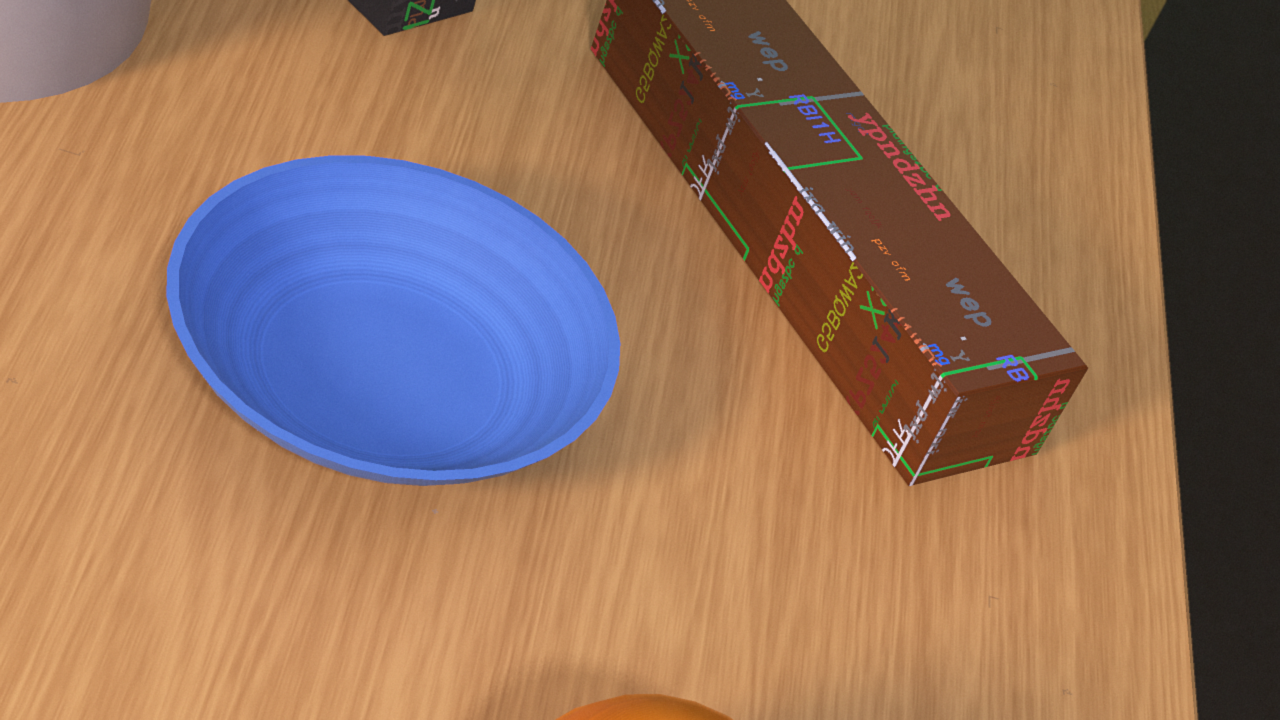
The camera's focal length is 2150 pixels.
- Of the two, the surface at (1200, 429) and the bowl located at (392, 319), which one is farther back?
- the surface at (1200, 429)
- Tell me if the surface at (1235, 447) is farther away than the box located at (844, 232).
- yep
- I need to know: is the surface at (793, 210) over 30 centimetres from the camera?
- yep
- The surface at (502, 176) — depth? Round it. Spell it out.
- sixty-five centimetres
